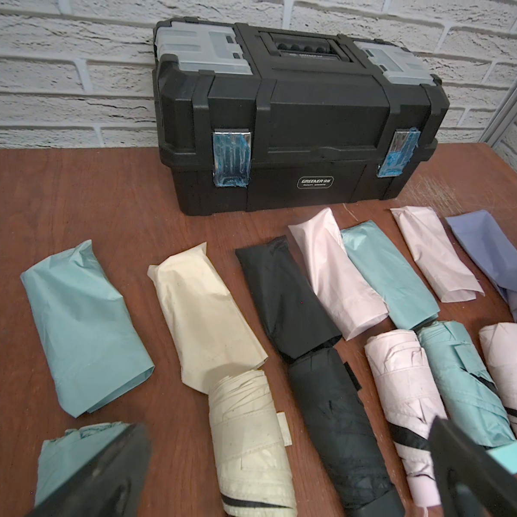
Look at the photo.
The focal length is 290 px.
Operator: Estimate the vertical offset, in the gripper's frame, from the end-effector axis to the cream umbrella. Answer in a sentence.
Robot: Aligning the fingers with the cream umbrella, as seen in the wrist camera, takes a vertical move of 0.151 m down.
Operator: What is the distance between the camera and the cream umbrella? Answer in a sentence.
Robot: In this image, the depth of the cream umbrella is roughly 0.249 m.
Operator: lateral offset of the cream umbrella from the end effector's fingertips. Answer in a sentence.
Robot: The off-center distance of the cream umbrella from the gripper centerline is 0.034 m to the left.
